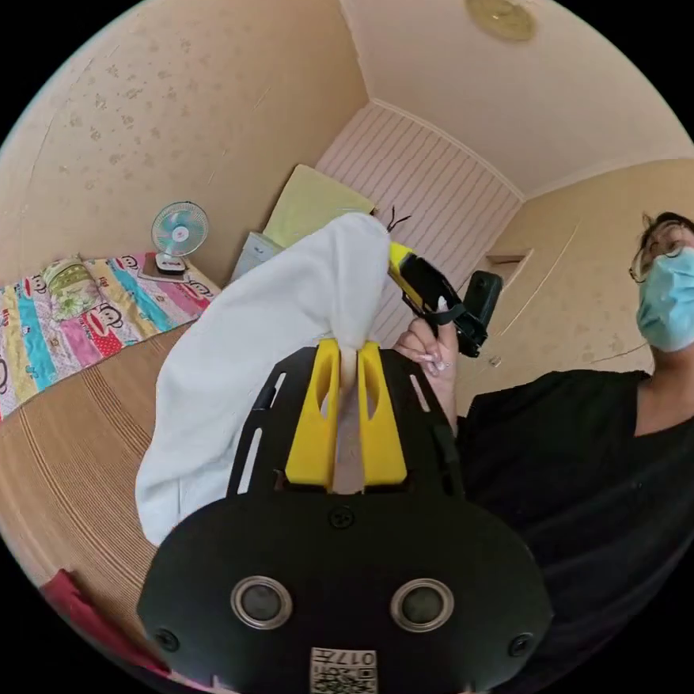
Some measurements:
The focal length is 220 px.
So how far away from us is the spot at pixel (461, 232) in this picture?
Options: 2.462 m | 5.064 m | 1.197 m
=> 2.462 m
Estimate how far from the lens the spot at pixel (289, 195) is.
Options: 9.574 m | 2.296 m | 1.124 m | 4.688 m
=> 2.296 m
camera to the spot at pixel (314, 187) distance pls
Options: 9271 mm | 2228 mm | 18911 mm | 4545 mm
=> 2228 mm
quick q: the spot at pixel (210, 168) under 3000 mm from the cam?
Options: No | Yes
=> Yes
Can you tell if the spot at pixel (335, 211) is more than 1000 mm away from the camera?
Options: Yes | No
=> Yes
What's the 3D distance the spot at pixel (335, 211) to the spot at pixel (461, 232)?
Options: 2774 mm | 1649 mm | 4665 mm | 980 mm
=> 1649 mm
